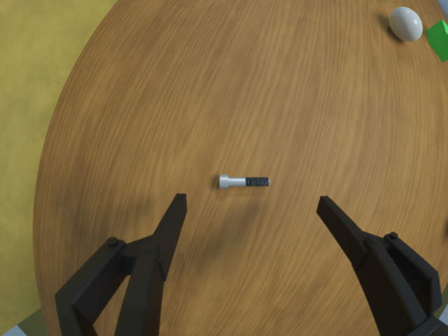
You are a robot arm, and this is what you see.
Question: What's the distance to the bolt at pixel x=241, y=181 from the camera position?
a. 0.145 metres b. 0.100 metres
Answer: a

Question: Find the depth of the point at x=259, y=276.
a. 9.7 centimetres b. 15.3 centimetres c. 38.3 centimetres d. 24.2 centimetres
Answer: b

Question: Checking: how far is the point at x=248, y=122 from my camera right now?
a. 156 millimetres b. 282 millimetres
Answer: a

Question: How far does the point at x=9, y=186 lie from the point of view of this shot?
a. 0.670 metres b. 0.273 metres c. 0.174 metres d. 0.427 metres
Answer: c

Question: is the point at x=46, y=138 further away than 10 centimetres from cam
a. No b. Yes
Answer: b

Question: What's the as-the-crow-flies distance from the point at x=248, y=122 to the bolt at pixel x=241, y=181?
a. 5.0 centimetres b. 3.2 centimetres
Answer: a

